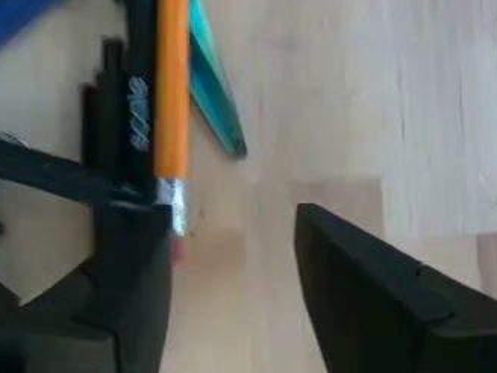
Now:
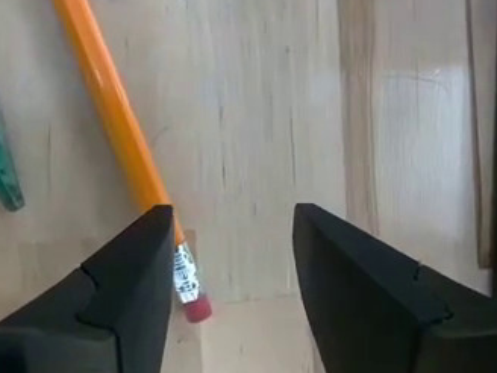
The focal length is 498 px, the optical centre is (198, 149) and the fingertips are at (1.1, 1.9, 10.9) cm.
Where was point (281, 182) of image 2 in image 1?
[451, 138]
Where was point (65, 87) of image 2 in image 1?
[274, 61]
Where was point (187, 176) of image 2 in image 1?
[372, 133]
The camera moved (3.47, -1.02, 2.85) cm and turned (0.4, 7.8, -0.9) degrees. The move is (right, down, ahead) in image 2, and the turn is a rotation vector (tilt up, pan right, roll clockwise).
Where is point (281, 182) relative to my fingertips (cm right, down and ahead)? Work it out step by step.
In image 1: (451, 138)
Lens distortion: small
With the camera's turn undone = (451, 138) rotated by (-0.4, -7.8, 0.9) degrees = (371, 145)
Disparity in x = 371 - 281 = 90 px
Pixels from centre = 371 - 198 = 173 px
Depth = (focal length * move right - pixels from centre * move ahead) / disparity = (498 * 3.47 - 173 * 2.85) / 90 = (1728.06 - 493.05) / 90 = 1235.01 / 90 = 13.7 cm
Right of the camera = (x - centre x) * depth / focal length = (281 - 198) * 13.7 / 498 = 2.3 cm
Down from the camera = (y - centre y) * depth / focal length = (182 - 149) * 13.7 / 498 = 0.9 cm
Offset = (right, down, depth) - fingertips = (2.3, 0.9, 13.7) - (1.1, 1.9, 10.9) = (1.2, -1.0, 2.8) cm
If I closed now, would that point be between the fingertips? no
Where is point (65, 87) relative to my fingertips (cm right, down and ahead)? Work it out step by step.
In image 1: (274, 61)
Lens distortion: small
With the camera's turn undone = (274, 61) rotated by (-0.4, -7.8, 0.9) degrees = (207, 66)
Disparity in x = 207 - 65 = 142 px
Pixels from centre = 207 - 198 = 9 px
Depth = (focal length * move right - pixels from centre * move ahead) / disparity = (498 * 3.47 - 9 * 2.85) / 142 = (1728.06 - 25.65) / 142 = 1702.41 / 142 = 12.0 cm
Right of the camera = (x - centre x) * depth / focal length = (65 - 198) * 12.0 / 498 = -3.2 cm
Down from the camera = (y - centre y) * depth / focal length = (87 - 149) * 12.0 / 498 = -1.5 cm
Offset = (right, down, depth) - fingertips = (-3.2, -1.5, 12.0) - (1.1, 1.9, 10.9) = (-4.3, -3.4, 1.1) cm
If I closed now, would that point be between the fingertips? no
